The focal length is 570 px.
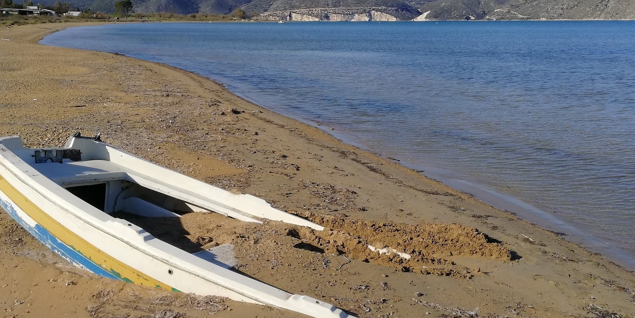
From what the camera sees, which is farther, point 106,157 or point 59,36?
point 59,36

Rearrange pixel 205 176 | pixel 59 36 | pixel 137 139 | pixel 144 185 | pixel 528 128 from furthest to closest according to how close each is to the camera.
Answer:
pixel 59 36
pixel 528 128
pixel 137 139
pixel 205 176
pixel 144 185

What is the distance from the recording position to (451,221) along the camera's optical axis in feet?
25.0

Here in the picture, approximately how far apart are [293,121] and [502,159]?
19.0 feet

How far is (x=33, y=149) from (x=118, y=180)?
4.65 ft

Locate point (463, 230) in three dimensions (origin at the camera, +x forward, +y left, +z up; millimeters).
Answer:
(6755, -1740, -846)

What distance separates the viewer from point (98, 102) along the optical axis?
15226mm

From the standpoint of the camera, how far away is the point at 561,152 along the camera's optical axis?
1207 centimetres

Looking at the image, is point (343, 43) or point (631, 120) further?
point (343, 43)

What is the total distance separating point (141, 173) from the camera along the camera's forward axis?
7.52 meters

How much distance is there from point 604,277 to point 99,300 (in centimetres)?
514

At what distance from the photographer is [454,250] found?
6.36m

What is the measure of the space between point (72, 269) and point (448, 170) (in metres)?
7.12

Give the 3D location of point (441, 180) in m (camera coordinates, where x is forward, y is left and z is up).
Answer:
(10.15, -2.22, -0.38)

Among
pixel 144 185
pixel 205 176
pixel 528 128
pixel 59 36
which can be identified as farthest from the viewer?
pixel 59 36

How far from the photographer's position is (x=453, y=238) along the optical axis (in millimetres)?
6571

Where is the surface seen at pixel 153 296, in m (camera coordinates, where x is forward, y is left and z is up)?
(4.98, 1.43, -1.20)

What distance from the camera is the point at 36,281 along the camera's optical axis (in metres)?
5.49

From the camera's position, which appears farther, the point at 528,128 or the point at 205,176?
the point at 528,128

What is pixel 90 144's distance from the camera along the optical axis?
26.9 ft

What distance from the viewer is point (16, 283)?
17.8ft

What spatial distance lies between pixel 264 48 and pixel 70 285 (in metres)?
46.5

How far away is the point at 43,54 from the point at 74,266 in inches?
1039
